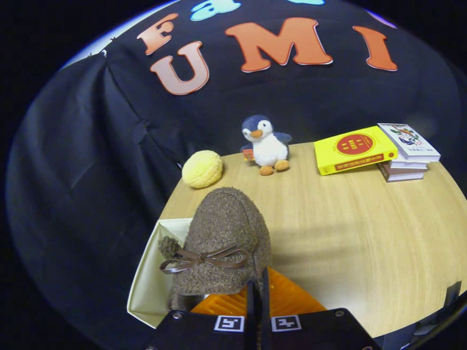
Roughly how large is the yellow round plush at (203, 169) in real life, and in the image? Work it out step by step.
Actual size ≈ 15.8 cm
Endpoints: (181, 169), (223, 169)
Size in the image = 223 - 181 = 42 px
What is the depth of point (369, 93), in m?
0.46
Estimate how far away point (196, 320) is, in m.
0.06
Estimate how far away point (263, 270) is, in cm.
13.1
